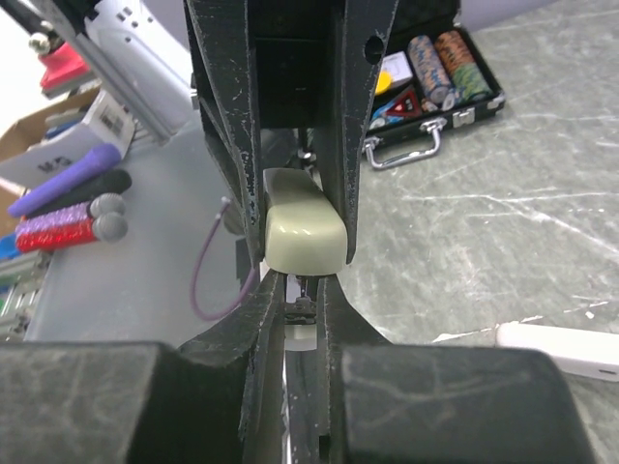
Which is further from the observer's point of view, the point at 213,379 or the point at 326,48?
the point at 326,48

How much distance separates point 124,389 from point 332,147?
132mm

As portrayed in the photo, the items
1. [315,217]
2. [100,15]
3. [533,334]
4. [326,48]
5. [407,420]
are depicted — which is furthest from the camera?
[100,15]

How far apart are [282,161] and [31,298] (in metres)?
0.524

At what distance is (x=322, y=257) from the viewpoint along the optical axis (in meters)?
0.128

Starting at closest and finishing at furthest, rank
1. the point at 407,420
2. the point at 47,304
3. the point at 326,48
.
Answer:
the point at 407,420 → the point at 326,48 → the point at 47,304

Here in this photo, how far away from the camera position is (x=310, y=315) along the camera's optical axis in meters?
0.136

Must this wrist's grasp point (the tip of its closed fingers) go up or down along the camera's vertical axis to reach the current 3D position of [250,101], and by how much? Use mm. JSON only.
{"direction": "up", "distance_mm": 63}

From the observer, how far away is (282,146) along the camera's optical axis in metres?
0.470

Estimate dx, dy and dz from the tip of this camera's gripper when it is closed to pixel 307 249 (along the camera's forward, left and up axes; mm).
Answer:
(-24, -2, 12)

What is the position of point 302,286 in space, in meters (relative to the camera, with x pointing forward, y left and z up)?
(0.137, 0.005, -0.020)

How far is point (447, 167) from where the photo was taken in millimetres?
519

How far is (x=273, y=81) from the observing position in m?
0.169

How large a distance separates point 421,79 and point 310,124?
0.454 meters

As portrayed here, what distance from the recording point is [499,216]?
456mm

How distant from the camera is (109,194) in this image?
658 millimetres

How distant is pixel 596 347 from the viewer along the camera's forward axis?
0.312m

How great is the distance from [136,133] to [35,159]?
0.196 metres

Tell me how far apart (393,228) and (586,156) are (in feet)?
0.824

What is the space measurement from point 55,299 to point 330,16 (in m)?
0.681

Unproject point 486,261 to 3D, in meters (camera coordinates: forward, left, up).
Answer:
(0.431, -0.194, -0.035)

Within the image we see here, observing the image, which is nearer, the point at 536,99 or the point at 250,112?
the point at 250,112

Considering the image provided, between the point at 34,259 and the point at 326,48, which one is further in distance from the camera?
the point at 34,259

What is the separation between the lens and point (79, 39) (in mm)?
546

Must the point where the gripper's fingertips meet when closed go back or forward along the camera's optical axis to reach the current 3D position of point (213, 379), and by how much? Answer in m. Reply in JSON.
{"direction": "back", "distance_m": 0.104}

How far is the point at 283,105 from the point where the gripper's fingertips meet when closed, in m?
0.085

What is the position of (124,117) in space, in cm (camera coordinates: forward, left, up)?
(80.9, 41.4, 24.3)
